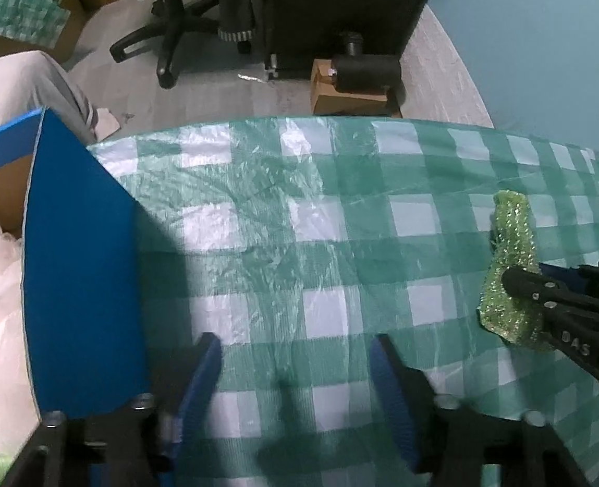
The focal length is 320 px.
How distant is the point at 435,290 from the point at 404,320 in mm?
31

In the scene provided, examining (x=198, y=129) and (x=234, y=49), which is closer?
(x=198, y=129)

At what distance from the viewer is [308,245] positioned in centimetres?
19.7

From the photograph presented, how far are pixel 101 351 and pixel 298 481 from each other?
5.52 inches

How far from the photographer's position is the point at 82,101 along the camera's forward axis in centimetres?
85.1

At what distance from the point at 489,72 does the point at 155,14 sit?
131.7 cm

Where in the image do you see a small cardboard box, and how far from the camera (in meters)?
(347, 93), 0.952 meters

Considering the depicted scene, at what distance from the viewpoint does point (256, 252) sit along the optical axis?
0.19m

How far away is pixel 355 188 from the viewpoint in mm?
209

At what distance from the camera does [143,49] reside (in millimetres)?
1058

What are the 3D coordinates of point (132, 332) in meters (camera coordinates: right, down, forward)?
(-0.095, 0.050, 0.161)

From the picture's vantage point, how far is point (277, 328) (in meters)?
0.18

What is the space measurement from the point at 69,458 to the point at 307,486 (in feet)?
0.53

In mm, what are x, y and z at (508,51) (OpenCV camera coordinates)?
(446, -414, 481)

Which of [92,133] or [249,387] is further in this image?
[92,133]

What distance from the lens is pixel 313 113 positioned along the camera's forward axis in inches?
40.50

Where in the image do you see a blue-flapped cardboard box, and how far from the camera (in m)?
(82, 280), 0.113 m

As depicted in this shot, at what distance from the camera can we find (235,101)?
1.02 meters

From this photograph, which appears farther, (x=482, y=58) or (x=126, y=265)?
(x=482, y=58)
